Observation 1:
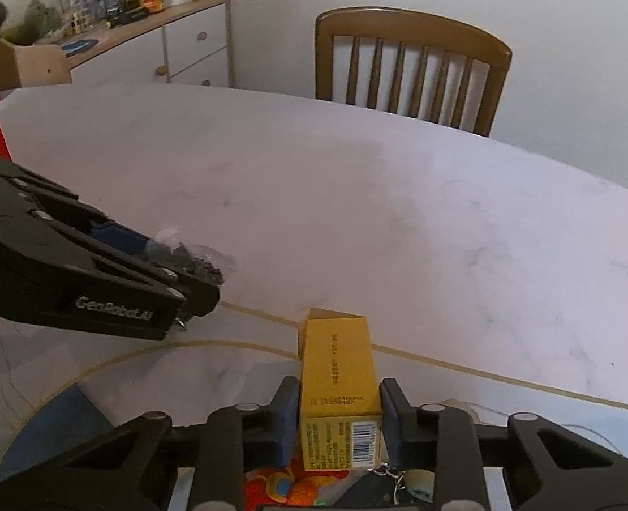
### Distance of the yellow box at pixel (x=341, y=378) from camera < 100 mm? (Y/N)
N

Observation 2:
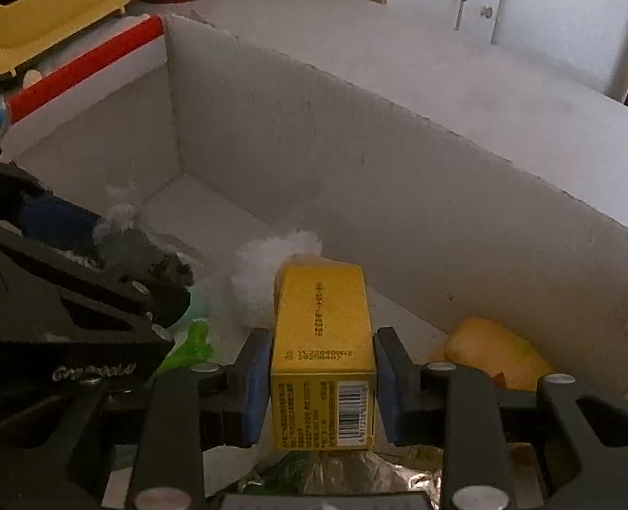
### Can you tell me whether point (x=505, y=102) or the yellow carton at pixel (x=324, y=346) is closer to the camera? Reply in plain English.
Between point (x=505, y=102) and the yellow carton at pixel (x=324, y=346), the lens is nearest to the yellow carton at pixel (x=324, y=346).

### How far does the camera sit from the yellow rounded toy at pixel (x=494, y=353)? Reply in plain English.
The z-distance from the camera to the yellow rounded toy at pixel (x=494, y=353) is 205 mm.

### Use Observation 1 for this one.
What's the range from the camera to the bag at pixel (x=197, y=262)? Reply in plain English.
Measured from the camera, the bag at pixel (x=197, y=262) is 214 mm away.

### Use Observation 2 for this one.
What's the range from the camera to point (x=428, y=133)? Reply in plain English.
The depth of point (x=428, y=133) is 199 mm.

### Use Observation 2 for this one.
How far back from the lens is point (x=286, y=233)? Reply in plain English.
From the lens, point (x=286, y=233) is about 294 mm away.

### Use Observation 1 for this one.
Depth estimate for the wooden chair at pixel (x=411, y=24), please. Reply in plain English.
The wooden chair at pixel (x=411, y=24) appears at a camera distance of 833 mm.

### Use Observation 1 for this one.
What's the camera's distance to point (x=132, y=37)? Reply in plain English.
Measured from the camera, point (x=132, y=37) is 729 mm away.

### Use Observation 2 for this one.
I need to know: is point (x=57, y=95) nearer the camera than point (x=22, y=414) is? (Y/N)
N

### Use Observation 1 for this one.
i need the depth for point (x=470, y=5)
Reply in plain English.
The camera is separated from point (x=470, y=5) by 855 mm.

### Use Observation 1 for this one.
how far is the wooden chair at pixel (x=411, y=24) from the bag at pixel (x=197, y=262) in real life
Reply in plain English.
The distance of the bag at pixel (x=197, y=262) from the wooden chair at pixel (x=411, y=24) is about 856 mm.

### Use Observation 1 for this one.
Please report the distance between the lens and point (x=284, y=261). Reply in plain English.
The distance between the lens and point (x=284, y=261) is 276 mm.

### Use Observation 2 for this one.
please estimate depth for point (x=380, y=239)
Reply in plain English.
The distance from the camera to point (x=380, y=239) is 249 mm.

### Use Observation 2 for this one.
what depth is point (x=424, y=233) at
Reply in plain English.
Seen from the camera, point (x=424, y=233) lies at a depth of 229 mm.

